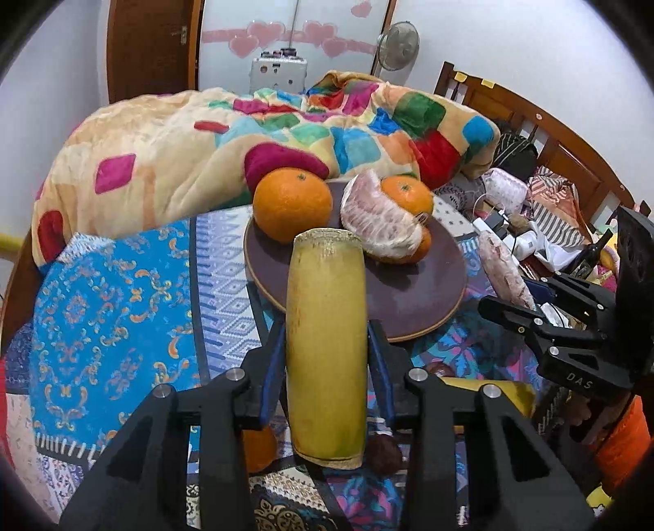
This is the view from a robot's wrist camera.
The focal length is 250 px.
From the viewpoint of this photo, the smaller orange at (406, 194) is 21.7 centimetres away.
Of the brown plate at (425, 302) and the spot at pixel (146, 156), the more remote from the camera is the spot at pixel (146, 156).
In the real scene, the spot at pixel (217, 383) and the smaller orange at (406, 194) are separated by 21.0 centimetres, point to point.
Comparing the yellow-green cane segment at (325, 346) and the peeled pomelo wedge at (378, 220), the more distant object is the peeled pomelo wedge.
